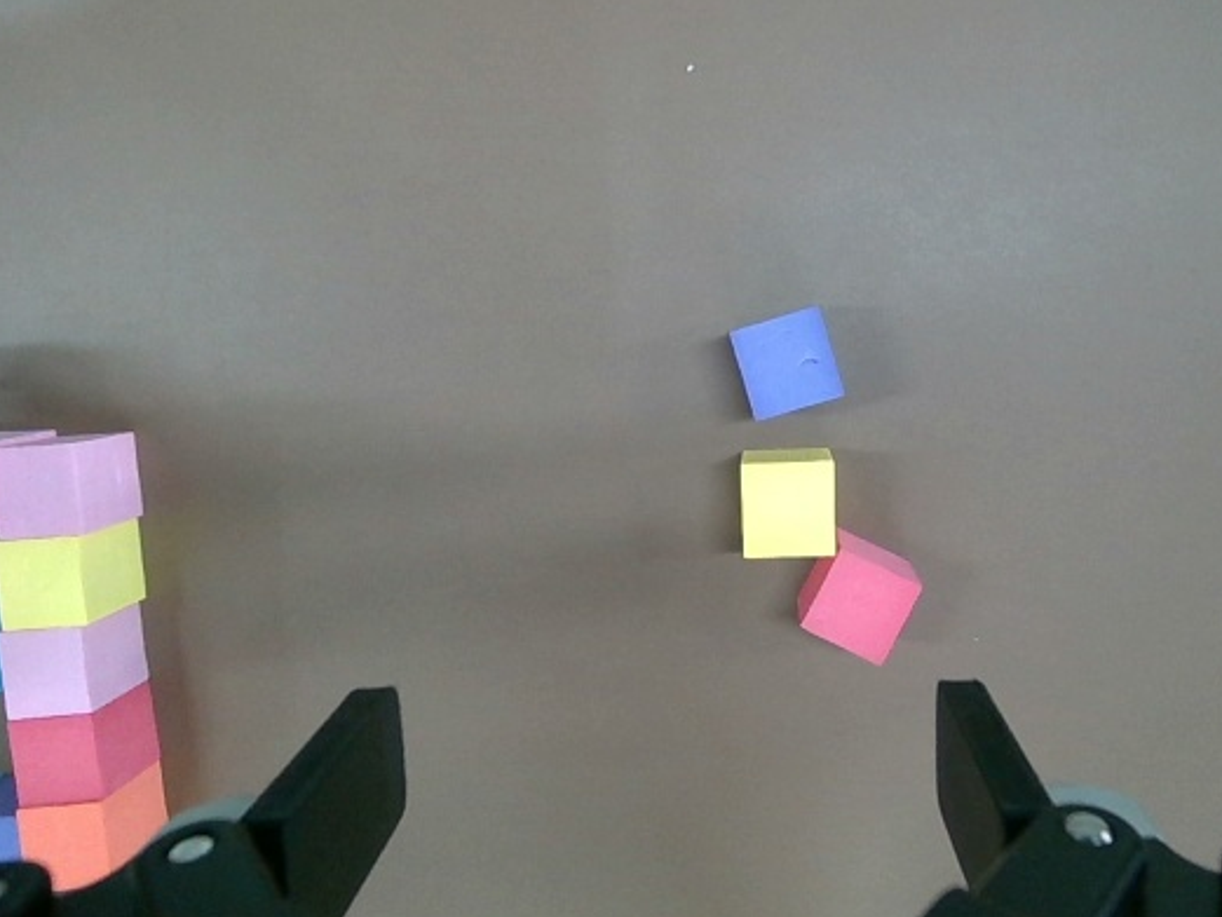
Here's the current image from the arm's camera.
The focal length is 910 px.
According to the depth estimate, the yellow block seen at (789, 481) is 58.1 cm from the camera.
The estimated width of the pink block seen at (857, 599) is 6.9 cm.
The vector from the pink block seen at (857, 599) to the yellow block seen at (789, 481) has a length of 9.0 cm.
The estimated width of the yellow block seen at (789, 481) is 5.8 cm.
